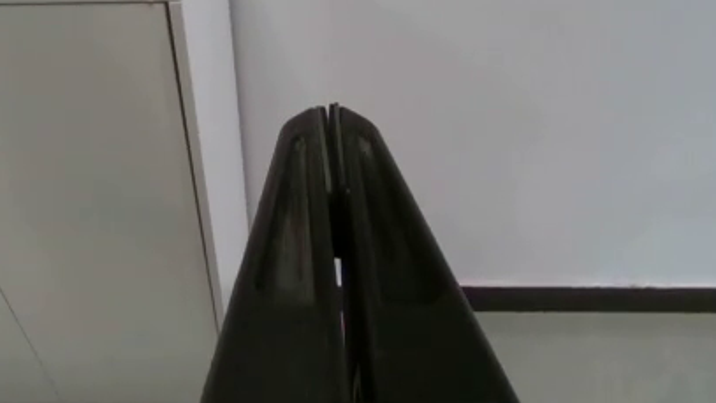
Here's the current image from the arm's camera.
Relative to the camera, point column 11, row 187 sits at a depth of 24 inches.
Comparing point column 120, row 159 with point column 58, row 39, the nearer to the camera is point column 58, row 39.
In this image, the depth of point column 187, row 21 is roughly 20 inches.
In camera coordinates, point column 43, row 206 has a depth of 25 inches.
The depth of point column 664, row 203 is 46 inches.
